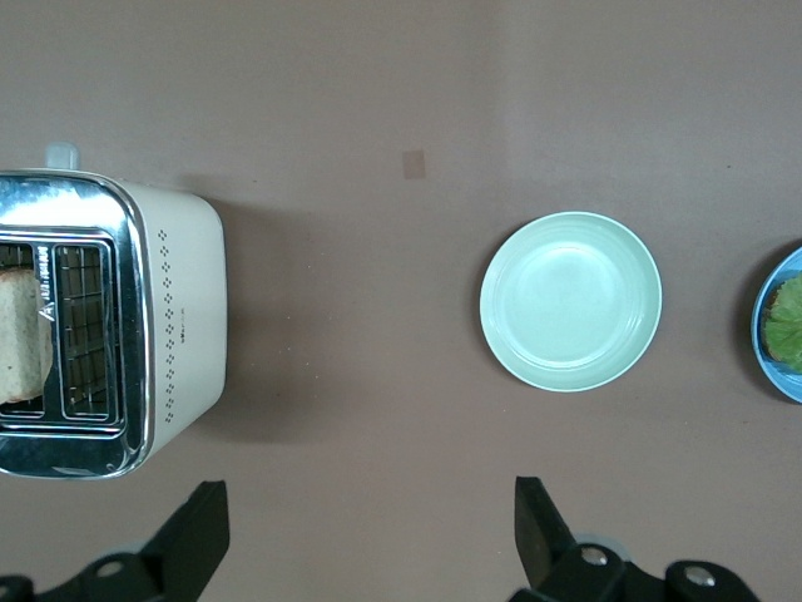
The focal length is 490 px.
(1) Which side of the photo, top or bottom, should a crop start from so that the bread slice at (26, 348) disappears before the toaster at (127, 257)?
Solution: Bottom.
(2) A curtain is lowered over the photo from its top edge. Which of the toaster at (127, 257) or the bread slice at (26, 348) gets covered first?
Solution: The toaster.
